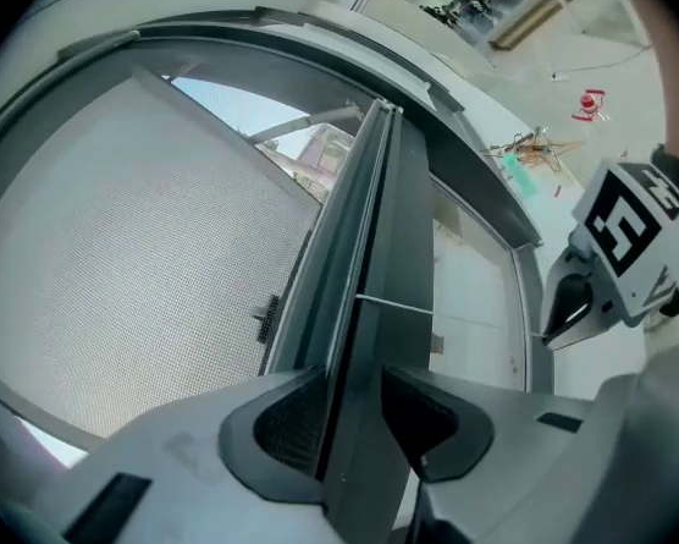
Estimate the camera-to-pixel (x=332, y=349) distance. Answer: Maybe 10.6 centimeters.
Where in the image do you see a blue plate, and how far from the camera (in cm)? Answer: I'd need a view that shows the blue plate, and this one doesn't.
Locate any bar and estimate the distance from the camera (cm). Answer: (x=371, y=234), 13.0 centimeters
